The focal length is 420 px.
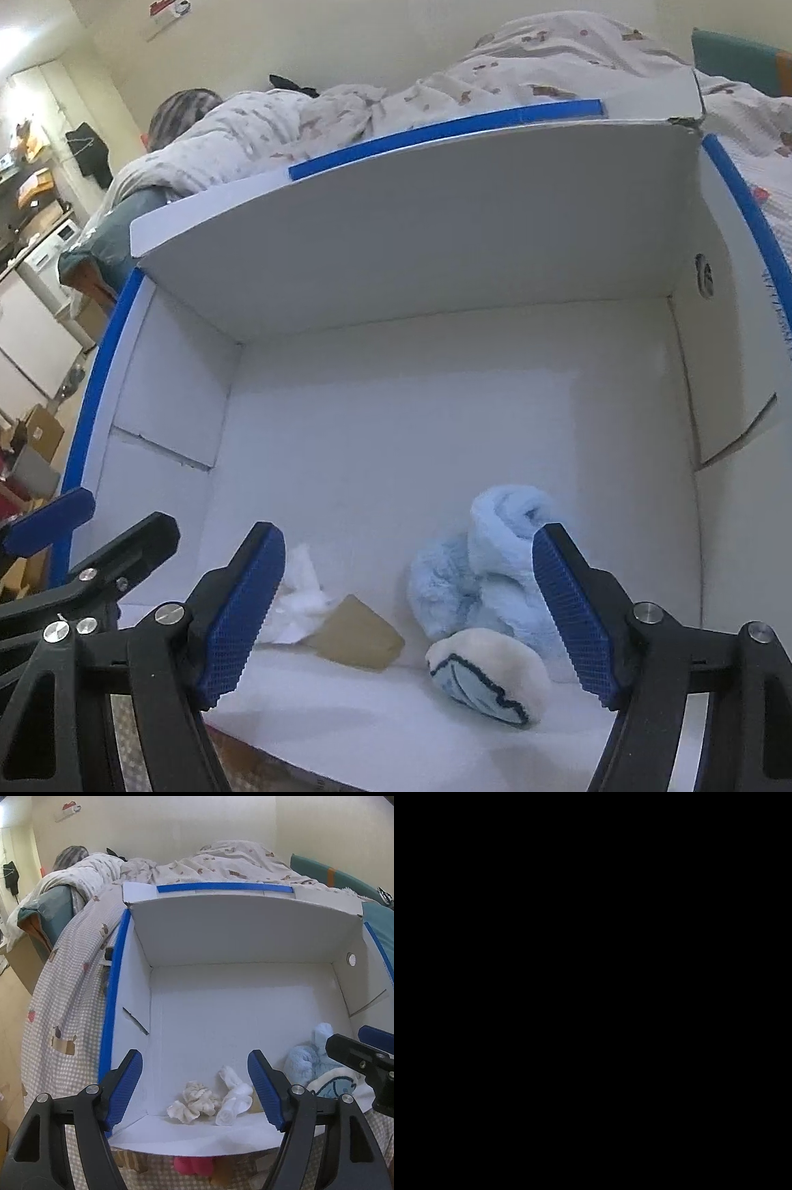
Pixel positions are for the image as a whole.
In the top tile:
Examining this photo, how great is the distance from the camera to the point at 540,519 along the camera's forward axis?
162 millimetres

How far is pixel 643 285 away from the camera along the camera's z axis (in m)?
0.21

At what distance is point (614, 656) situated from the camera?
59mm

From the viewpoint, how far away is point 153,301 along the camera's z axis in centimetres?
25.6

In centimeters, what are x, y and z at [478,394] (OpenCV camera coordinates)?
(4.7, -0.1, 23.9)

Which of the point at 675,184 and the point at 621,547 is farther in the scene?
the point at 621,547

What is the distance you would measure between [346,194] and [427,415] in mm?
132

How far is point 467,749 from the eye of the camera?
0.10 meters

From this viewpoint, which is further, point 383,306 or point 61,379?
point 61,379

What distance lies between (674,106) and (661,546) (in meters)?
0.22

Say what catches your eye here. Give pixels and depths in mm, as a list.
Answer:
- blue plush toy (495, 575): 151 mm

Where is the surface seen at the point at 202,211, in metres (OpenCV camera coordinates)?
(-0.161, -0.155, 0.297)

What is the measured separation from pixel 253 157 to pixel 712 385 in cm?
96.2

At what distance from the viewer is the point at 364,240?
219mm

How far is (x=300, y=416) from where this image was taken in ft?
0.93

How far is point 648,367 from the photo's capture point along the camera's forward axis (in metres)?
0.20

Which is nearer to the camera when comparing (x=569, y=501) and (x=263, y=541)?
(x=263, y=541)

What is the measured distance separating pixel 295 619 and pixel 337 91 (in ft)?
4.80
